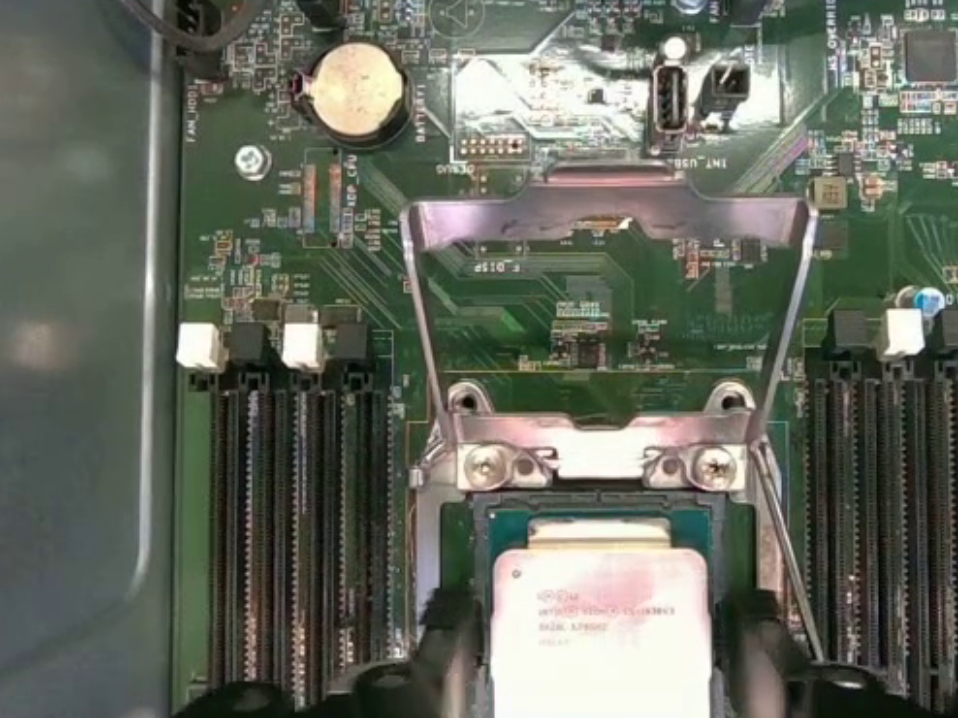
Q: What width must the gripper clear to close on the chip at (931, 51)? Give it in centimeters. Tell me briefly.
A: Close to 1.1 centimeters.
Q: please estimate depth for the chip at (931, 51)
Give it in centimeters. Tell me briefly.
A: Approximately 16.4 centimeters.
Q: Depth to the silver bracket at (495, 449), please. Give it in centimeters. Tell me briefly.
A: Estimated at 15.7 centimeters.
